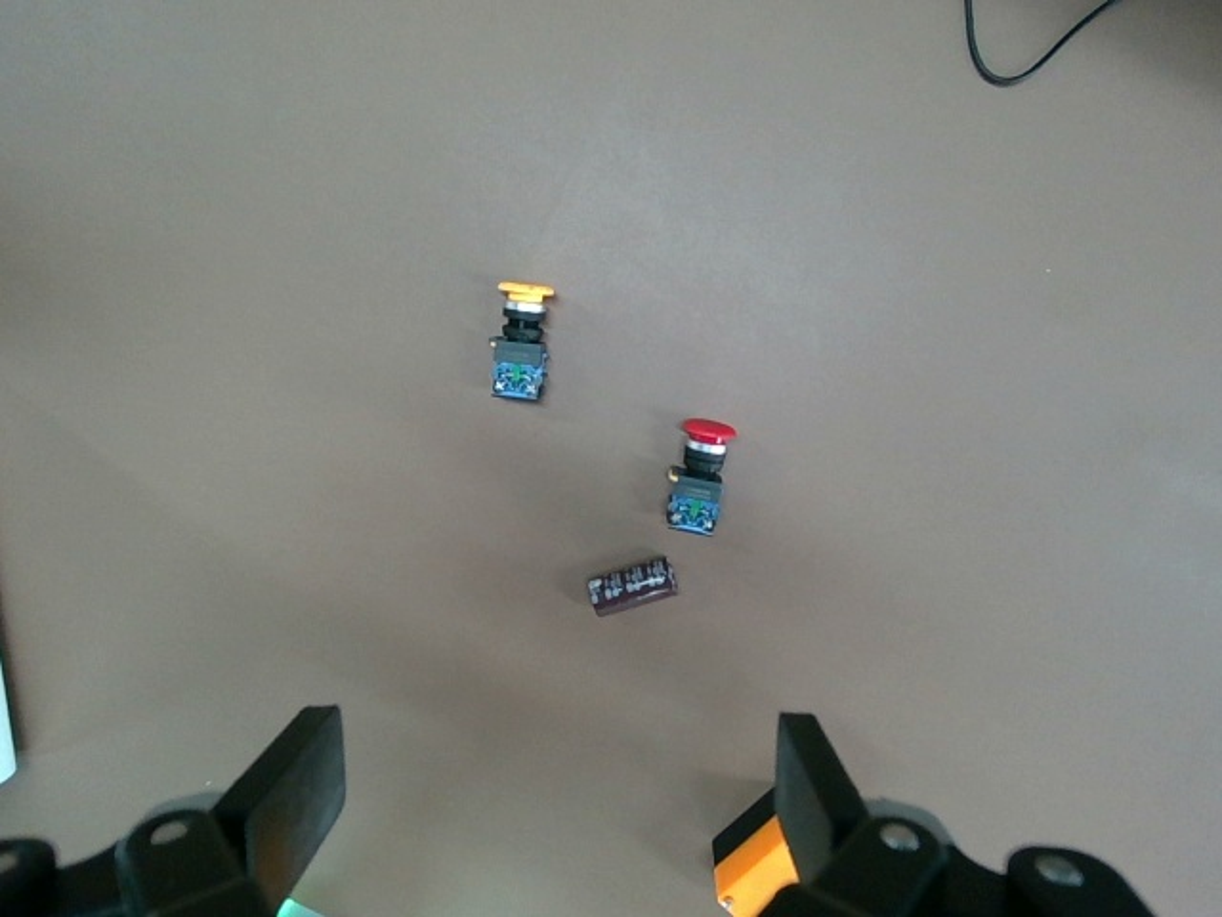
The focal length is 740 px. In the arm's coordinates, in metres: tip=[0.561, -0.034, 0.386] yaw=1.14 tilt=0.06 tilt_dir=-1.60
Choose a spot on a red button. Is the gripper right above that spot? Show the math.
Red button: at (707, 430)
Where the gripper would land: (627, 468)
Gap right in the picture ≈ 0.057 m
Gap up in the picture ≈ 0.031 m
Picture right, in the arm's axes = (cos(yaw), sin(yaw)) = (cos(1.14), sin(1.14)) = (0.418, 0.909)
Picture up, in the arm's axes = (-sin(yaw), cos(yaw)) = (-0.909, 0.418)
Move = gap right * picture right + gap up * picture up = 0.057 * (0.418, 0.909) + 0.031 * (-0.909, 0.418) = (-0.004, 0.065) m
Goal = tip + move = (0.561, -0.034) + (-0.004, 0.065) = (0.557, 0.031) m
Length of the move = sqrt((-0.004)^2 + 0.065^2) = 0.065 m
Lined up (within 0.02 m)? 0.065 >= 0.02, so no
